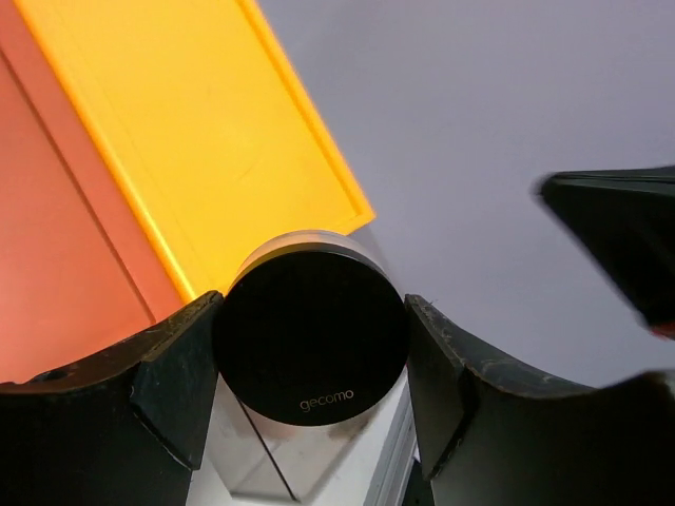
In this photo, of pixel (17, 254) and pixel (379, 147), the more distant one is pixel (379, 147).
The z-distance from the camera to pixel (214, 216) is 19.5 cm.
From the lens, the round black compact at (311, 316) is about 12.6 cm away.
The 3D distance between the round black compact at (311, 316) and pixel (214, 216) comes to 9.2 cm.
